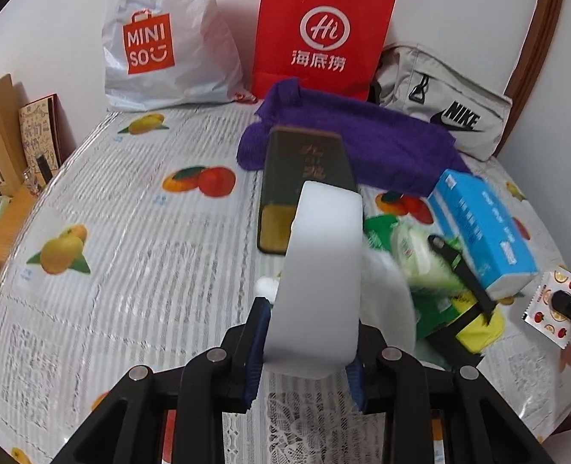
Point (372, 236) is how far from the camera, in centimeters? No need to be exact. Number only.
23
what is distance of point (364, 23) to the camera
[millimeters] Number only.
330
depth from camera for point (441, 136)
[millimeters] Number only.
408
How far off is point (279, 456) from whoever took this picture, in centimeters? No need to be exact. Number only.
12
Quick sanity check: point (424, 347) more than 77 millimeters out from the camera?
yep
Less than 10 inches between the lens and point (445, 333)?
yep
